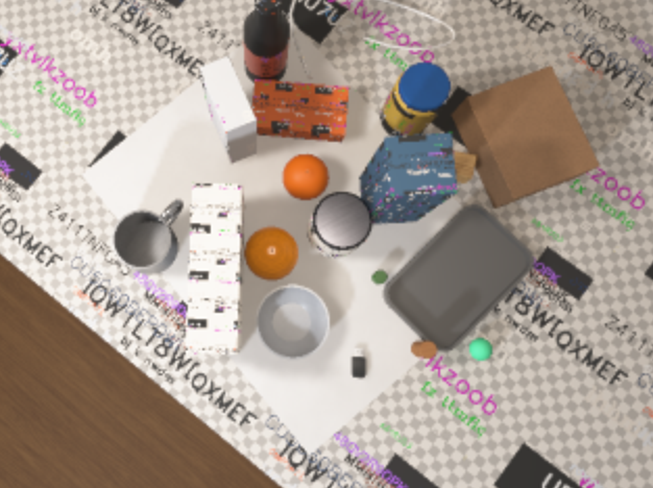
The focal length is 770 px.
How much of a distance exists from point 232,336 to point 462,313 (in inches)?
13.44

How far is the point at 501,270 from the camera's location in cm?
108.1

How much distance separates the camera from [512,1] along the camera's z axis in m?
1.132

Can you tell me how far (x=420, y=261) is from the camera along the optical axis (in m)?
1.072

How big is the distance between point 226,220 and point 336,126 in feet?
0.778

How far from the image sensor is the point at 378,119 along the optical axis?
3.589 ft

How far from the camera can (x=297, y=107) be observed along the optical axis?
104.2cm

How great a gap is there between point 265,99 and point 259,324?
0.305 metres

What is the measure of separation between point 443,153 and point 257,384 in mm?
402

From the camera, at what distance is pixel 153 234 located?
104.3 centimetres

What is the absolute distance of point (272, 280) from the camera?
102.5 centimetres

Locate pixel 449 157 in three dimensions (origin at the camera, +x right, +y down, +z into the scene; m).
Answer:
(0.132, -0.095, 0.862)

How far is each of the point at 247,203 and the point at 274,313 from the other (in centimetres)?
15.7

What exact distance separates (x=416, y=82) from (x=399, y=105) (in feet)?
0.118

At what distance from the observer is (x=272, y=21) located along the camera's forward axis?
0.897 meters

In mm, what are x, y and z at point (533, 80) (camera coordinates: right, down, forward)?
(264, -212, 1032)

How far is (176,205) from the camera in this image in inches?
38.65

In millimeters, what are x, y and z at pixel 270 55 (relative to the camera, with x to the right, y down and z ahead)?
(-71, -239, 964)
